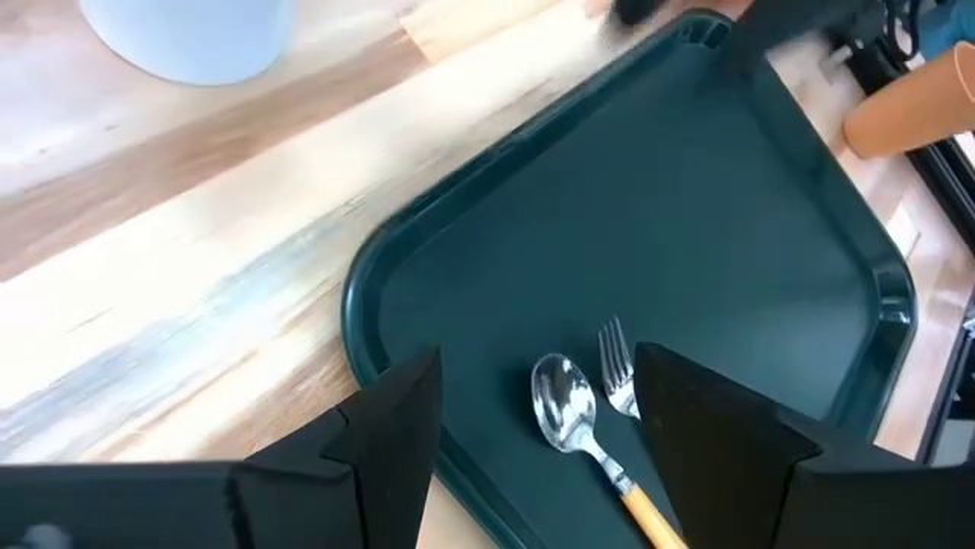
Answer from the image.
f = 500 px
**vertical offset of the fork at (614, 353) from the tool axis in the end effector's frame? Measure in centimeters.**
9.7 down

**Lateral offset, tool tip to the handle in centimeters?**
8.0 to the right

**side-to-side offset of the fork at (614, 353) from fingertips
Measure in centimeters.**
6.8 to the right

